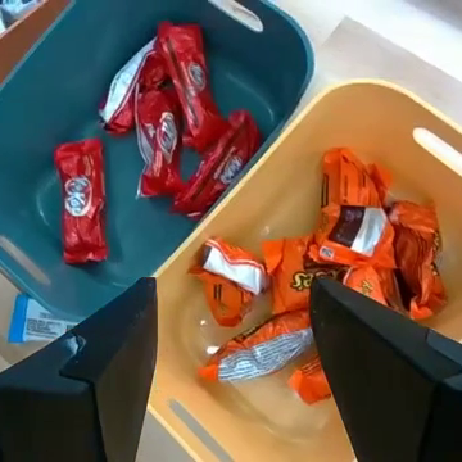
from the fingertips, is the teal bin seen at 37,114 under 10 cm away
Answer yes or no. no
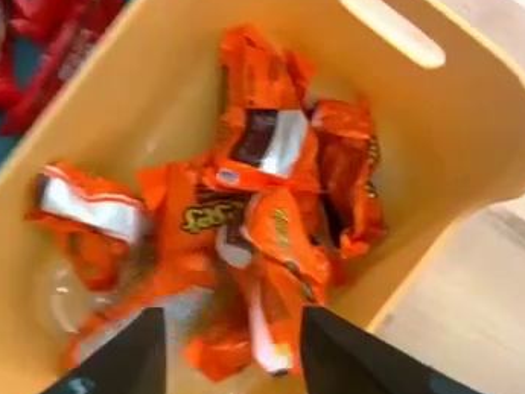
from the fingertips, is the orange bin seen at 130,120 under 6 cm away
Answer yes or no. no
